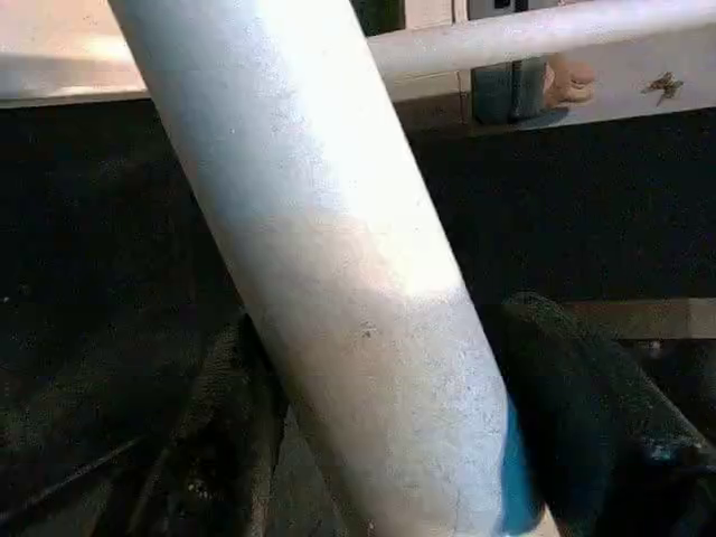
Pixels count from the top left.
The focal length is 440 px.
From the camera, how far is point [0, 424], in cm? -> 15.4 cm
